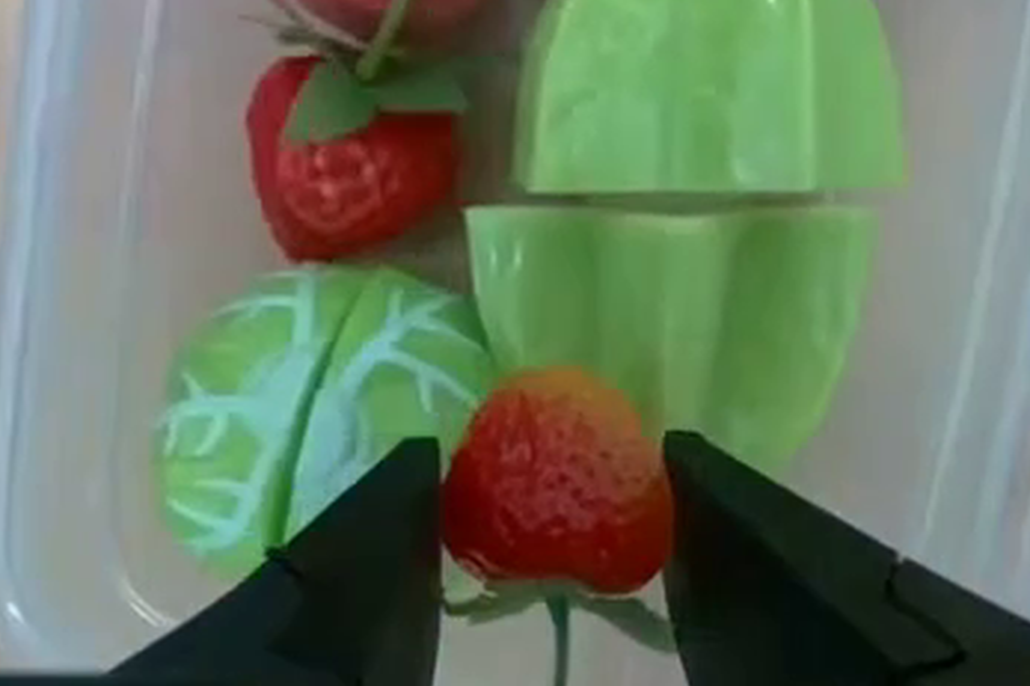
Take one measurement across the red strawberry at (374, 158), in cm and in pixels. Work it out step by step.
Real size: about 2.9 cm
Edges: (253, 158), (458, 158)
Apparent size = 458 - 253 = 205 px
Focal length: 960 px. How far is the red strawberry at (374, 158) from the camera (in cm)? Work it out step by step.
Depth = focal length * real size / apparent size = 960 * 2.9 / 205 = 13.6 cm
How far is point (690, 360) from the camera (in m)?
0.109
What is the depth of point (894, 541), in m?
0.146
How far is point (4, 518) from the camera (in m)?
0.185
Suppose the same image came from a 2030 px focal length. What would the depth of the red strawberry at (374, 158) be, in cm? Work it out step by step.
Depth = focal length * real size / apparent size = 2030 * 2.9 / 205 = 28.7 cm
